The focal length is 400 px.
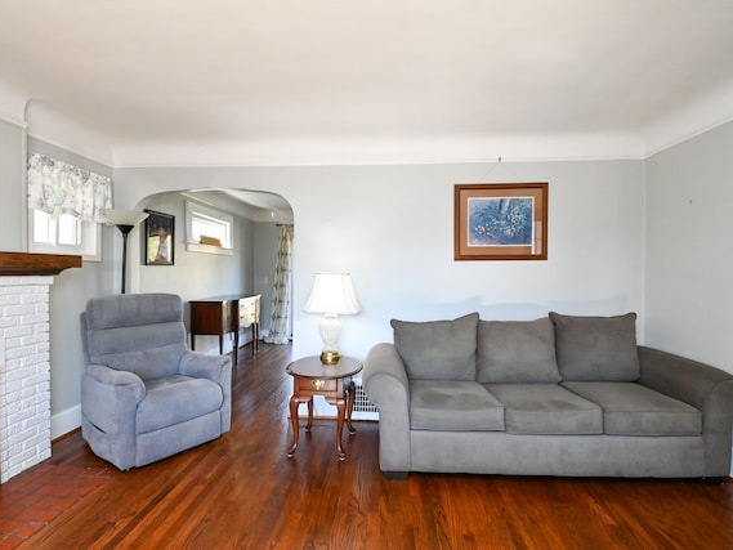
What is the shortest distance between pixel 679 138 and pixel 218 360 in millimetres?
3721

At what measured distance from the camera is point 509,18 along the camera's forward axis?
5.77 feet

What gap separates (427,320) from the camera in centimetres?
340

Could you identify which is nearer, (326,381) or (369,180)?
(326,381)

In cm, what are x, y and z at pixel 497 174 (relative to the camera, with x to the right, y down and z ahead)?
(110, -84, 336)

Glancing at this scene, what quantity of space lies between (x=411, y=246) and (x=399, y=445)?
5.29 feet

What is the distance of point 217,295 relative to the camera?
5.85 metres

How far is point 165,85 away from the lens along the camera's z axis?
2393 mm

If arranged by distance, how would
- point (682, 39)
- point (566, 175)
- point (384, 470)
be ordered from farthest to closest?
point (566, 175)
point (384, 470)
point (682, 39)

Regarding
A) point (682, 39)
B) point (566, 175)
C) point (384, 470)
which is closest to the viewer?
point (682, 39)

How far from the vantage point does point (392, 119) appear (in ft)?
9.51

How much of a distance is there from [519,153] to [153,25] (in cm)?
271

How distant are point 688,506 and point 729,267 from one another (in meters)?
1.41

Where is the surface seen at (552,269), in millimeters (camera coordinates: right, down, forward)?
(1531, -42, 3332)

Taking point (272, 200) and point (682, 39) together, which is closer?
point (682, 39)

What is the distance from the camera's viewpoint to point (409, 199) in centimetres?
341

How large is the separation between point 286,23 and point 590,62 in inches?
62.3

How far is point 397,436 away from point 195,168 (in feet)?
9.18

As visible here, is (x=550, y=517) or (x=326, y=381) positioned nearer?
(x=550, y=517)

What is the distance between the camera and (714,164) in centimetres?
259

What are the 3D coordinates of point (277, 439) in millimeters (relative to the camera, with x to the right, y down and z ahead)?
(-663, 1229, 2985)

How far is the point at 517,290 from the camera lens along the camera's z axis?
3.36 meters

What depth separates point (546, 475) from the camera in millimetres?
2503
